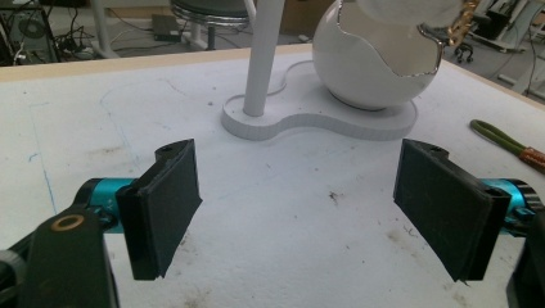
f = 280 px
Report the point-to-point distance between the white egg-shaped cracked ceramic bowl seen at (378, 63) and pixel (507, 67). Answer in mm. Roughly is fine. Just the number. 3901
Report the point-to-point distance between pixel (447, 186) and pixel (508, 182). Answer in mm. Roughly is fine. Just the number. 19
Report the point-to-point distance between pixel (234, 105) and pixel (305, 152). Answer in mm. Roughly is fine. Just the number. 82
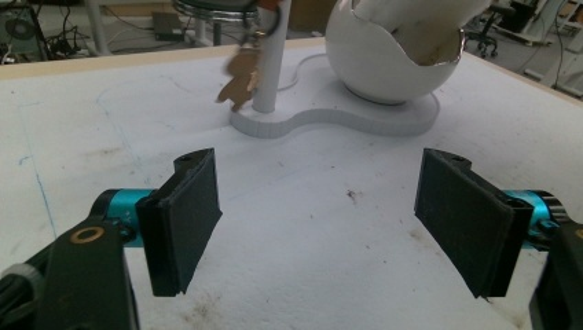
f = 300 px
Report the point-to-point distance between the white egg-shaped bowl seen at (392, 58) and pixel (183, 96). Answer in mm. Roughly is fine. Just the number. 195
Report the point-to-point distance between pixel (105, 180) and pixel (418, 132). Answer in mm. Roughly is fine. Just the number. 280
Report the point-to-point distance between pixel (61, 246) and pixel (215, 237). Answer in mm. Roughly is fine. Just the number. 117
